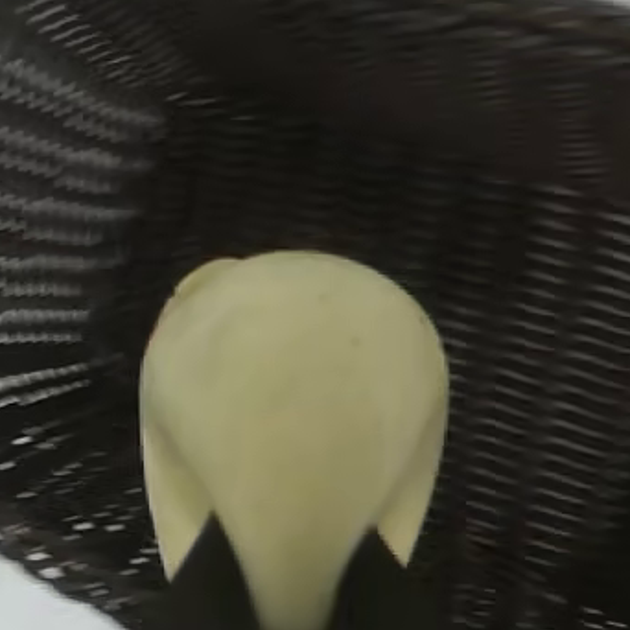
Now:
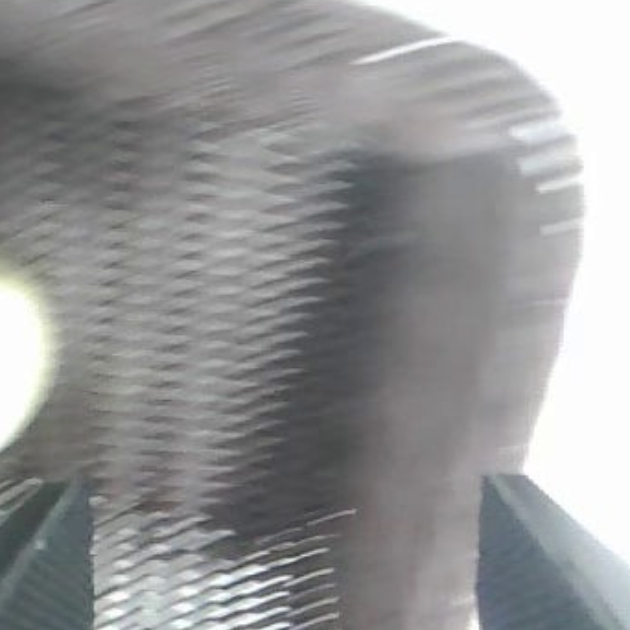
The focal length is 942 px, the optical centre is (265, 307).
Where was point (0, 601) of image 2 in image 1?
on the gripper
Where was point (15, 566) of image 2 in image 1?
on the gripper
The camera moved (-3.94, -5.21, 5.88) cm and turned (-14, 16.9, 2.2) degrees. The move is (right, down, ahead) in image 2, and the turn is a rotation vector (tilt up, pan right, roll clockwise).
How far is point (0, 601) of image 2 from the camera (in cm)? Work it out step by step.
Same point in image 1: it moves with the camera, so can't triangulate
Depth by eye ≈ 8.9 cm
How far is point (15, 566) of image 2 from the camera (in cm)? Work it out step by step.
Same point in image 1: it moves with the camera, so can't triangulate
Depth by eye ≈ 9.5 cm
